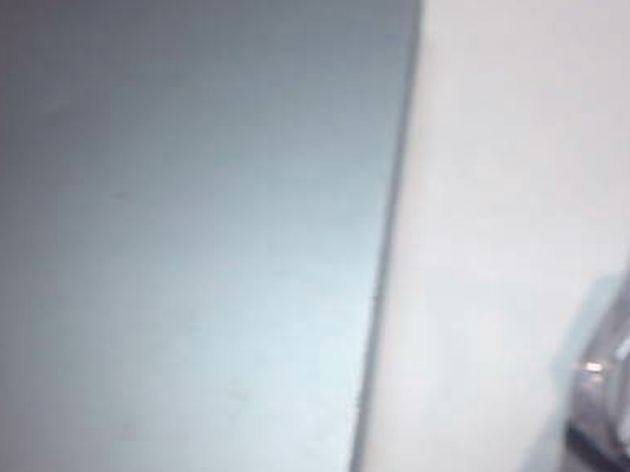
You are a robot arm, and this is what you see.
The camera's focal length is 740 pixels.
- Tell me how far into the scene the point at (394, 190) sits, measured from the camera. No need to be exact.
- 9 inches
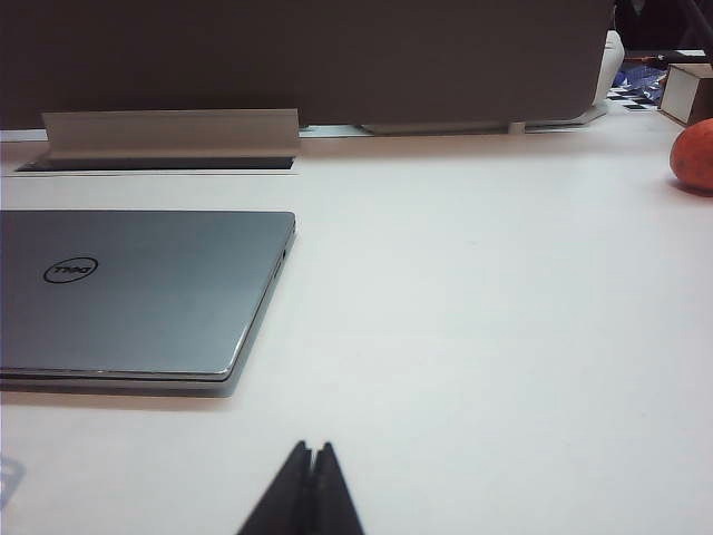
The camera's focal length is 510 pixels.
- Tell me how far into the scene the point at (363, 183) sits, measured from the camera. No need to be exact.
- 24 inches
